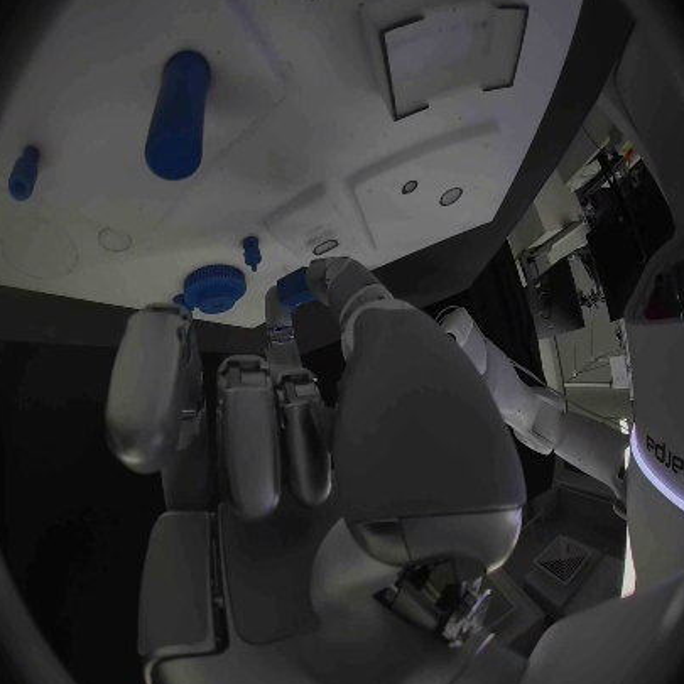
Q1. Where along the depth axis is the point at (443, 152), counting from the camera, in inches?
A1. The depth of the point at (443, 152) is 5.0 inches.

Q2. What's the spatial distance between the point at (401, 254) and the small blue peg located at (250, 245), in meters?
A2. The segment joining the point at (401, 254) and the small blue peg located at (250, 245) has a length of 0.184 meters.

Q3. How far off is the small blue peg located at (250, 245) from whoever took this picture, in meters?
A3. The distance from the camera to the small blue peg located at (250, 245) is 0.166 meters.

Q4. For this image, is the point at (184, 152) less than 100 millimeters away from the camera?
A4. Yes

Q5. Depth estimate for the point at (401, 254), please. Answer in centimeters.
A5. The point at (401, 254) appears at a camera distance of 27.3 centimeters.

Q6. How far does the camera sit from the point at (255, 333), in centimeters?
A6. From the lens, the point at (255, 333) is about 39.8 centimeters away.

